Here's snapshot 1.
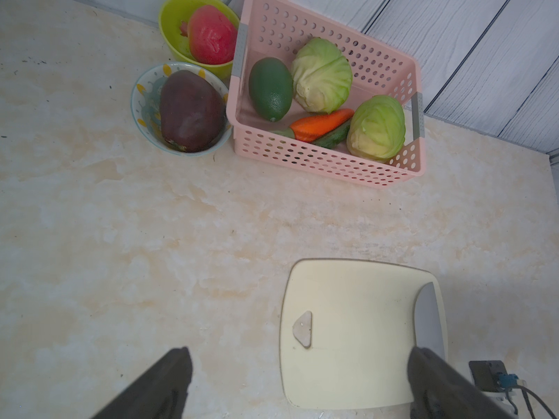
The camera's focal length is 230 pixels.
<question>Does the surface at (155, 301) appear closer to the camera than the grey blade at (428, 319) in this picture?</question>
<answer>yes</answer>
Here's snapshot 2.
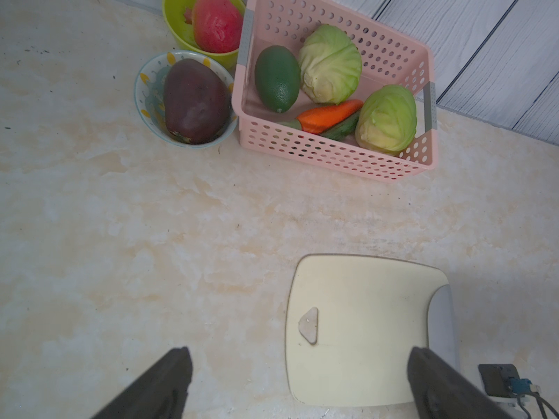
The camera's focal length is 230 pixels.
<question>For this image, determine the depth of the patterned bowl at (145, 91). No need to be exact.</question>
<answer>It's about 29 cm away.</answer>
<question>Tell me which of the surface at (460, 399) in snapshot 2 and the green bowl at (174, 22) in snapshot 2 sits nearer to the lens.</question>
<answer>The surface at (460, 399) in snapshot 2 is closer to the camera.</answer>
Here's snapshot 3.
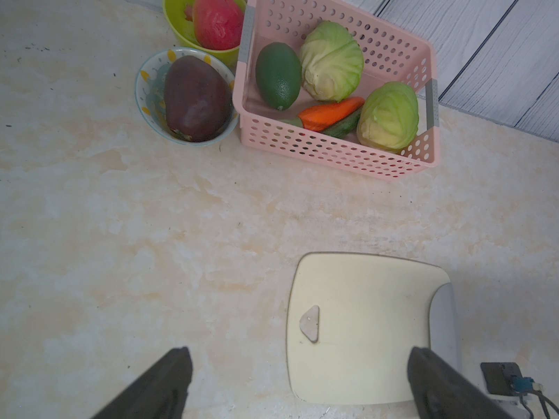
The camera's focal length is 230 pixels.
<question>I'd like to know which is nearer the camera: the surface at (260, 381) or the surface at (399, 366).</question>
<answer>The surface at (260, 381), by the look of it.</answer>
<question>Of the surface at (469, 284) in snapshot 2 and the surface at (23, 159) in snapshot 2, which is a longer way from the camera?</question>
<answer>The surface at (469, 284) in snapshot 2, it's more distant.</answer>
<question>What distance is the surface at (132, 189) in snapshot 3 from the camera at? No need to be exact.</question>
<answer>Depth: 30 cm.</answer>
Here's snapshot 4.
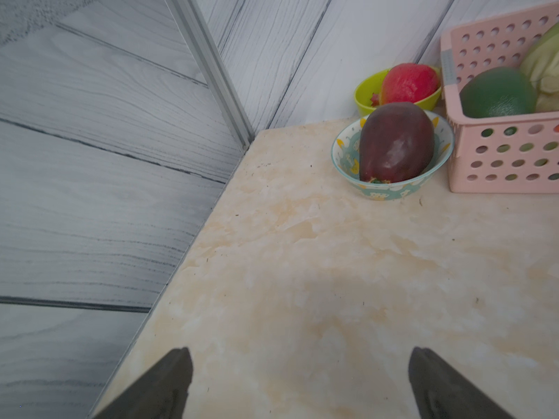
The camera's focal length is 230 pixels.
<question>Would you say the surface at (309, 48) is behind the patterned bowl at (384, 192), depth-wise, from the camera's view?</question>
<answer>yes</answer>
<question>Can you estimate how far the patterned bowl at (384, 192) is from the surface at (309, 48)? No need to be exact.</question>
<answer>Around 27 cm, point to point.</answer>
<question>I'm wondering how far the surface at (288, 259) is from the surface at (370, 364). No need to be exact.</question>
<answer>Looks like 11 cm.</answer>
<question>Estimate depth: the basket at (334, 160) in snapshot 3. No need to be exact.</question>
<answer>About 35 cm from the camera.</answer>
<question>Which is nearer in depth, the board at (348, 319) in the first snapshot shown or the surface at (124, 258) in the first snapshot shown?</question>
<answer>the surface at (124, 258) in the first snapshot shown</answer>
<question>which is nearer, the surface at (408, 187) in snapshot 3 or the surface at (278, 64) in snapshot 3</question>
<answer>The surface at (278, 64) in snapshot 3, by the look of it.</answer>
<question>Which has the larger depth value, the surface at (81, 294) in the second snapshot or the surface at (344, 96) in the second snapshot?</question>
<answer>I think the surface at (344, 96) in the second snapshot.</answer>
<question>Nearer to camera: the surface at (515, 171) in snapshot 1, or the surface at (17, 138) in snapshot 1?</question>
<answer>It's the surface at (17, 138) in snapshot 1.</answer>
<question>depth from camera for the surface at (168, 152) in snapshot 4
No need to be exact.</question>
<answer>The depth is 38 cm.</answer>
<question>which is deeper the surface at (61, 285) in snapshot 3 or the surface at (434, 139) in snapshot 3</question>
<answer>The surface at (434, 139) in snapshot 3, by depth.</answer>
